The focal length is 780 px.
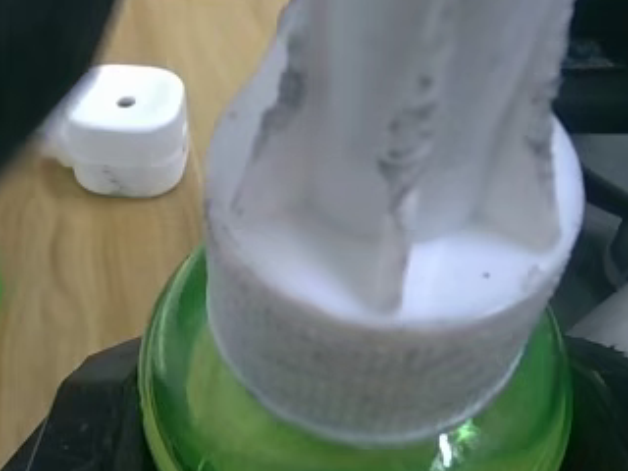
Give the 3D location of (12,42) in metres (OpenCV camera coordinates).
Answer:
(-0.030, -0.019, 0.078)

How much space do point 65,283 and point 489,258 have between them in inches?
11.61

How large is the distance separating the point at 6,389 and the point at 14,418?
15 millimetres

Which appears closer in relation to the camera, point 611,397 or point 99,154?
point 611,397

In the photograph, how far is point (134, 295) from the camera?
1.056 ft

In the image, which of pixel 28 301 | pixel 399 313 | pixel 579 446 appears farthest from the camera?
pixel 28 301

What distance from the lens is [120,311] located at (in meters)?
0.315

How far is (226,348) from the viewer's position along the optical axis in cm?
6.1

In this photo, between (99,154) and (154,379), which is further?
(99,154)

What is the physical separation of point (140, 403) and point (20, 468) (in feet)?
0.041

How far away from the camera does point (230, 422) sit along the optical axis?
2.46 inches

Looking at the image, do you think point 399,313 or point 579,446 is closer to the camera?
point 399,313

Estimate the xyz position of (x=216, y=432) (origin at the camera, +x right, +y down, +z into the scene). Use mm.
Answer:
(-8, 16, 63)

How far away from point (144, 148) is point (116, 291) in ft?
0.239

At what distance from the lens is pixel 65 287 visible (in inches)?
12.70

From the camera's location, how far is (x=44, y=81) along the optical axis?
82 mm

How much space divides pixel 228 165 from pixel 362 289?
0.043 ft

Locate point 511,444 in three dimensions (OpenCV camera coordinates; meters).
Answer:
(0.017, 0.018, 0.065)

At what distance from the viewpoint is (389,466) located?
0.061m

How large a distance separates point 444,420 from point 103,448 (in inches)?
1.13

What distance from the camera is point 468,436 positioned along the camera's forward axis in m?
0.063

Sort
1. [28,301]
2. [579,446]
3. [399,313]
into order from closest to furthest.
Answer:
[399,313] < [579,446] < [28,301]

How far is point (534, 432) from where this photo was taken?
67 mm
